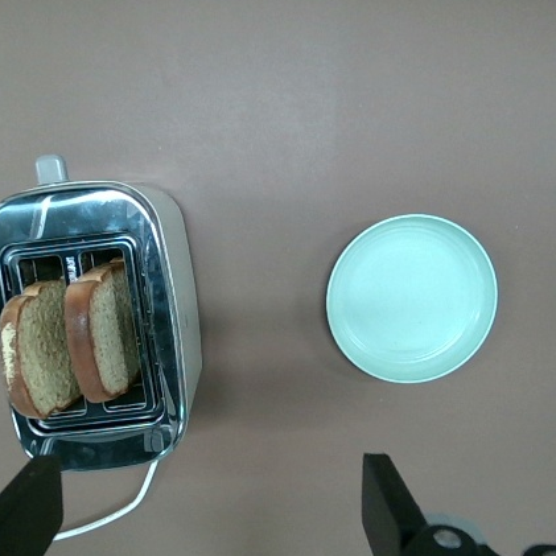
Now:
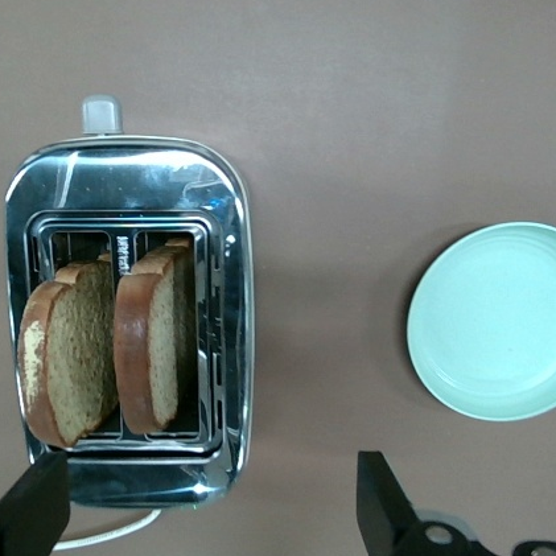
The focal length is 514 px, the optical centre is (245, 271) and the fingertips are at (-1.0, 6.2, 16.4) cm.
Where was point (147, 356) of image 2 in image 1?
[91, 339]
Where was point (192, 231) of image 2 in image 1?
[120, 247]
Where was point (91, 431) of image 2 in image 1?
[62, 409]
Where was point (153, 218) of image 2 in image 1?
[91, 241]
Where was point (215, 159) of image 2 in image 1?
[133, 193]
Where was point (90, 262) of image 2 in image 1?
[52, 280]
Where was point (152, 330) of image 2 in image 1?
[94, 321]
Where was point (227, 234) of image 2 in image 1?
[146, 246]
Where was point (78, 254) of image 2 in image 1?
[44, 276]
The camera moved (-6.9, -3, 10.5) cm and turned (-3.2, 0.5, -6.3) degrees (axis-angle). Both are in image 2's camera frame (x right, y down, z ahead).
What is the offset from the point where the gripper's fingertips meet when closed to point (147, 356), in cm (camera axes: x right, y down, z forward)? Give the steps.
Same point in image 1: (91, 339)
Lens distortion: small
With the camera's turn undone = (91, 339) rotated by (3.2, -0.5, 6.3) degrees = (82, 293)
Disparity in x = 82 - 147 = -65 px
Pixels from centre = 82 - 245 = -163 px
Depth = (focal length × move right - pixels from centre × move ahead) / disparity = (514 × (-6.9) - (-163) × 10.5) / (-65) = (-3546.6 - (-1711.5)) / (-65) = -1835.1 / (-65) = 28.2 cm
Right of the camera = (x - centre x) × depth / focal length = (147 - 245) × 28.2 / 514 = -5.4 cm
Down from the camera = (y - centre y) × depth / focal length = (356 - 271) × 28.2 / 514 = 4.7 cm
Offset = (right, down, depth) - fingertips = (-5.4, 4.7, 28.2) - (-1.0, 6.2, 16.4) = (-4.4, -1.5, 11.8) cm
Between the fingers? no
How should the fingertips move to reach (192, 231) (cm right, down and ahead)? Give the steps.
Same point in image 1: (120, 247)
Lens distortion: small
With the camera's turn undone = (120, 247) rotated by (3.2, -0.5, 6.3) degrees = (120, 204)
Disparity in x = 120 - 192 = -72 px
Pixels from centre = 120 - 245 = -125 px
Depth = (focal length × move right - pixels from centre × move ahead) / disparity = (514 × (-6.9) - (-125) × 10.5) / (-72) = (-3546.6 - (-1312.5)) / (-72) = -2234.1 / (-72) = 31.0 cm
Right of the camera = (x - centre x) × depth / focal length = (192 - 245) × 31.0 / 514 = -3.2 cm
Down from the camera = (y - centre y) × depth / focal length = (231 - 271) × 31.0 / 514 = -2.4 cm
Offset = (right, down, depth) - fingertips = (-3.2, -2.4, 31.0) - (-1.0, 6.2, 16.4) = (-2.2, -8.6, 14.6) cm
Between the fingers? no
